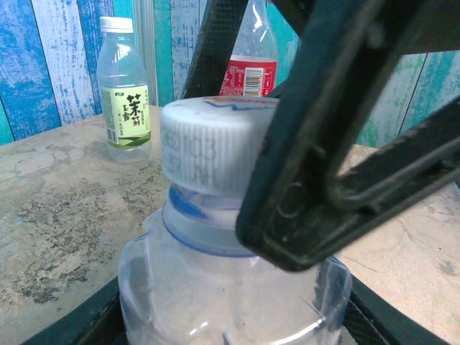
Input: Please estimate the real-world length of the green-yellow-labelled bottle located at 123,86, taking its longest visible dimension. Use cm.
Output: roughly 19.3 cm
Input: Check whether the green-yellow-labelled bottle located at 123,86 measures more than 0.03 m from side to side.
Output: yes
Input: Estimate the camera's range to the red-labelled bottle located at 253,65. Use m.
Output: roughly 0.290 m
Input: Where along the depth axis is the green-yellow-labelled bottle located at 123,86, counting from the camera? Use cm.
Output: roughly 37.8 cm
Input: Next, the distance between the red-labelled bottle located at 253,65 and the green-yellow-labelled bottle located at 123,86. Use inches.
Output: roughly 7.5 in
